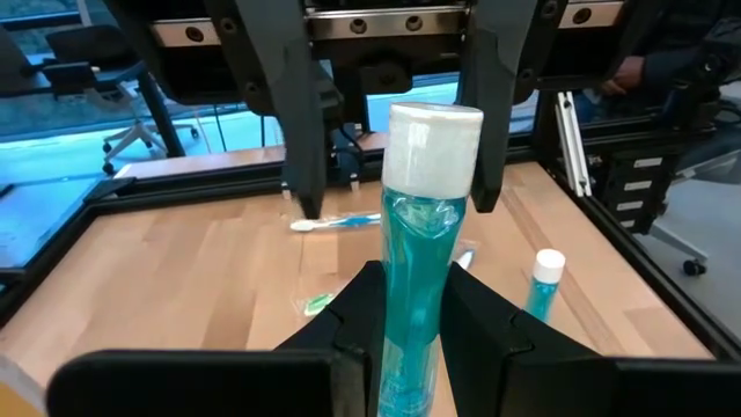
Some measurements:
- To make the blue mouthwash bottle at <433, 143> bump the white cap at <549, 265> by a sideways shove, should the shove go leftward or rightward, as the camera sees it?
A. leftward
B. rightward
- B.
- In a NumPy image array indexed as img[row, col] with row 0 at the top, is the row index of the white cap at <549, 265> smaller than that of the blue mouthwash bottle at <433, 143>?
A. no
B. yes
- A.
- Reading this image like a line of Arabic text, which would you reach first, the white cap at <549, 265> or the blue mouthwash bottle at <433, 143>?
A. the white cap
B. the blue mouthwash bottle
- A.
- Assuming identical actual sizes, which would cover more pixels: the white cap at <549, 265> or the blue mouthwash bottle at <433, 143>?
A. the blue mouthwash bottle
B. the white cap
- A.
